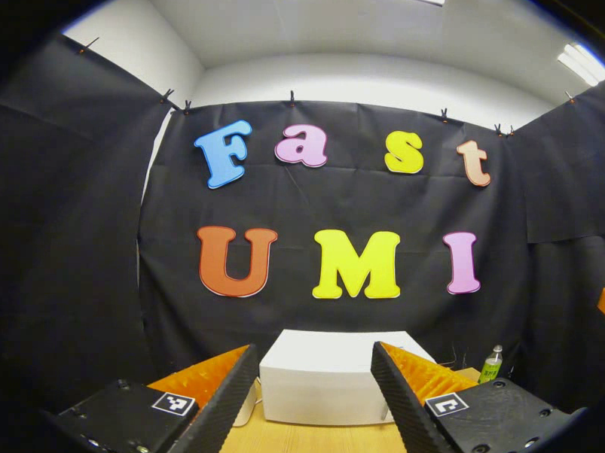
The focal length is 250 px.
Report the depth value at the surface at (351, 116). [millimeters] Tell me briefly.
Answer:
1034 millimeters, roughly.
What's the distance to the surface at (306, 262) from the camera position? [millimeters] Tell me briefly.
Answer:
Somewhere near 909 millimeters.
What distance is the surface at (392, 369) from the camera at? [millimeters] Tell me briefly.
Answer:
Maybe 96 millimeters.
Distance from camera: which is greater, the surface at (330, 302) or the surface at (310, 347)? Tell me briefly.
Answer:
It's the surface at (330, 302).
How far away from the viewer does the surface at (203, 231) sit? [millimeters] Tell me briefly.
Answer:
About 910 millimeters.
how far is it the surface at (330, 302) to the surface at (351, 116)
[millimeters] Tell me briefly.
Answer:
The distance is about 960 millimeters.
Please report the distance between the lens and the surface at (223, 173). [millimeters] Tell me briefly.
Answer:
Estimated at 980 millimeters.
